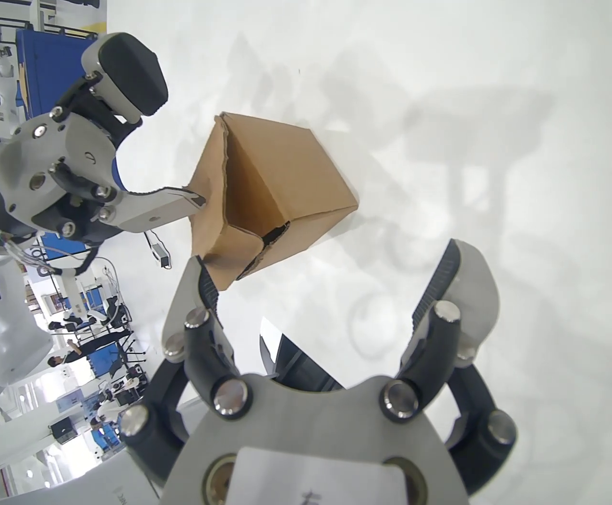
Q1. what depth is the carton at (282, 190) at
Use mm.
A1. 133mm.

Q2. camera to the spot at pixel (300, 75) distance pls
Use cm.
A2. 17.4cm.

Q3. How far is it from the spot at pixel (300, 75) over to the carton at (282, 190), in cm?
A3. 11.4cm.

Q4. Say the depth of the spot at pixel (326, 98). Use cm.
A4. 16.6cm.

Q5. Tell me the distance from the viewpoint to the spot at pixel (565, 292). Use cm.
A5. 11.3cm.

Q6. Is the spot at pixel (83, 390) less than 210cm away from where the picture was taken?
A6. No.

